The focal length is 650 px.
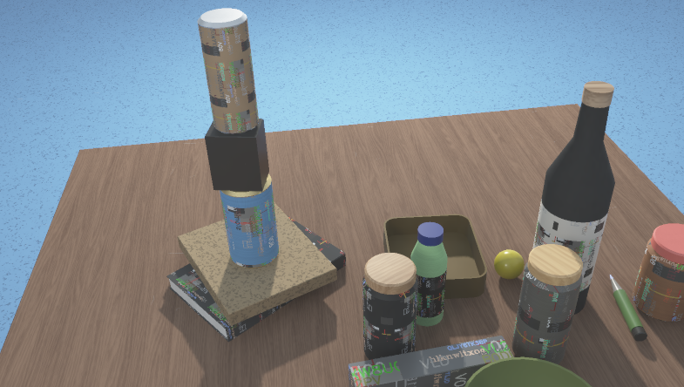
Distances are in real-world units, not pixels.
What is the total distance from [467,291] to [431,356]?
15.4cm

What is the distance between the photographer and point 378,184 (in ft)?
3.60

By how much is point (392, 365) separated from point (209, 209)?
45.6 cm

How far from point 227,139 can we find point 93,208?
42.1 centimetres

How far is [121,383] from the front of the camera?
76.6 cm

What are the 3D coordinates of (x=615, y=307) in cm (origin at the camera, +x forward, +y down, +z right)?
(84.7, 14.6, 35.2)

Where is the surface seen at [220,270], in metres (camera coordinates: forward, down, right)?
(0.861, 0.102, -0.161)

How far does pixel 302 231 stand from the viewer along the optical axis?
96.0 cm

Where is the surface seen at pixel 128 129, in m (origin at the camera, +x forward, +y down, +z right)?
(2.698, -0.266, -0.886)

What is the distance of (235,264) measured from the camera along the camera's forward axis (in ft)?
2.86

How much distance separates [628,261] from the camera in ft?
3.01

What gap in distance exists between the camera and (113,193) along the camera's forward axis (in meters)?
1.10

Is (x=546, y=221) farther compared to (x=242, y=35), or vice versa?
(x=546, y=221)

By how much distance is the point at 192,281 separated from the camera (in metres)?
0.88

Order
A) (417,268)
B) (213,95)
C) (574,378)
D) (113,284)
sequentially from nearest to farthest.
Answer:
(574,378), (213,95), (417,268), (113,284)

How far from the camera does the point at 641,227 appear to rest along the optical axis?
0.98m

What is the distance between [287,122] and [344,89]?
0.38m

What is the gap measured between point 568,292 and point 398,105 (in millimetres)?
2162

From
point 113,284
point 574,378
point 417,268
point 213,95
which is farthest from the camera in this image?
point 113,284

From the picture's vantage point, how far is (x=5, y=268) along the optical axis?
1988mm

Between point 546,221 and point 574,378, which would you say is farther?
point 546,221

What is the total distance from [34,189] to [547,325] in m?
2.11
